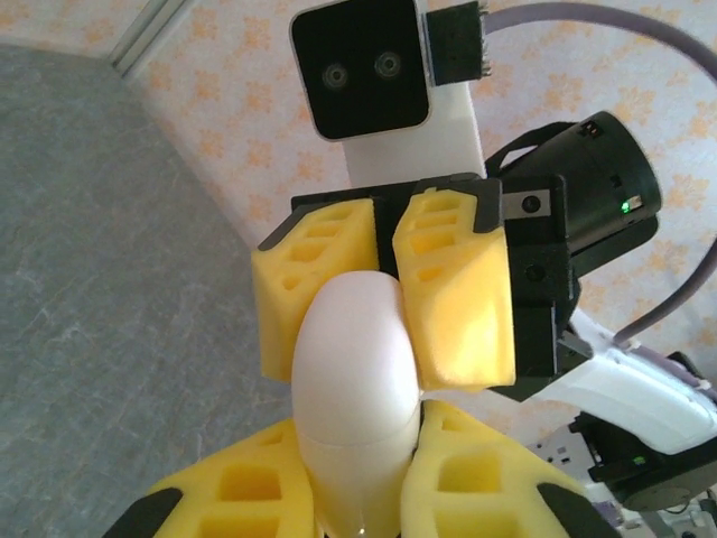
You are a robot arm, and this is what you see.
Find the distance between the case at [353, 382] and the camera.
About 6.8cm.

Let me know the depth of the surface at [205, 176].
About 79.3cm.

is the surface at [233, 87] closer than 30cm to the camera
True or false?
False.

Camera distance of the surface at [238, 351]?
About 61.0cm.

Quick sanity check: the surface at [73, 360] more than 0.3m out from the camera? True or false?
True.

